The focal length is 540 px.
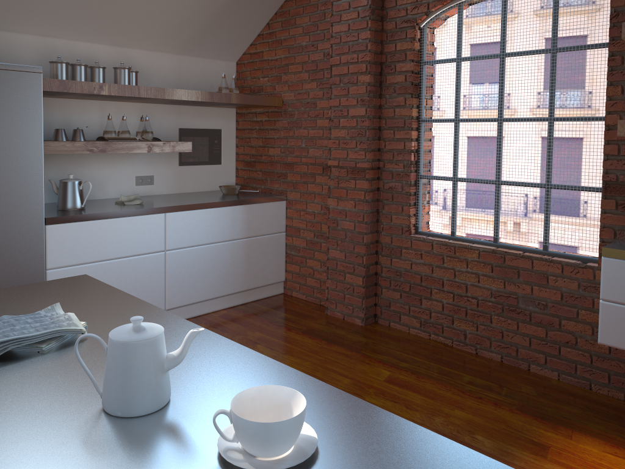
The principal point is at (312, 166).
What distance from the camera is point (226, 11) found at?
442 cm

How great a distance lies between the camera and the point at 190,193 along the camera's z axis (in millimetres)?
4669

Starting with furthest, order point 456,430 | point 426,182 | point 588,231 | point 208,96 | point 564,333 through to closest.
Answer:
1. point 588,231
2. point 208,96
3. point 426,182
4. point 564,333
5. point 456,430

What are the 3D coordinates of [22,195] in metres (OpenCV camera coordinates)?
(-1.69, 0.17, 3.14)

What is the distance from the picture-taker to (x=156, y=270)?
380 centimetres

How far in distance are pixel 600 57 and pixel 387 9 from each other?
3544mm

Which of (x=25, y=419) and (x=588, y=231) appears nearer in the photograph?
(x=25, y=419)

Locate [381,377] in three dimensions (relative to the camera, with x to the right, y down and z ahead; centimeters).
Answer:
(40, 121, 309)

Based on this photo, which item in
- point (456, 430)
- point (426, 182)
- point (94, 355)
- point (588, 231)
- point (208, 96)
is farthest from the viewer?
point (588, 231)

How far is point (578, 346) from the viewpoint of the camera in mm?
3023

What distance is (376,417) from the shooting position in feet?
3.02

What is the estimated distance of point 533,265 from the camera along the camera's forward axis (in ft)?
10.4

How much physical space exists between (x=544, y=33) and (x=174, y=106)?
449 cm

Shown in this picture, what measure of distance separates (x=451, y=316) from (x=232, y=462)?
3.05m

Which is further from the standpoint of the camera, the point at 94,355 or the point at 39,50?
the point at 39,50

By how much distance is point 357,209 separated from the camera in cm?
394

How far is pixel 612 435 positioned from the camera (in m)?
2.52

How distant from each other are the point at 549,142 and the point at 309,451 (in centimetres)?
281

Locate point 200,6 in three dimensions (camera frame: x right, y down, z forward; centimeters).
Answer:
(-88, -127, 424)

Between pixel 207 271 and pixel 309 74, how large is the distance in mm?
1776

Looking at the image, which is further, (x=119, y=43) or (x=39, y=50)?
(x=119, y=43)

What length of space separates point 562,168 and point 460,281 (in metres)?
3.57

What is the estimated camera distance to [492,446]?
242 cm
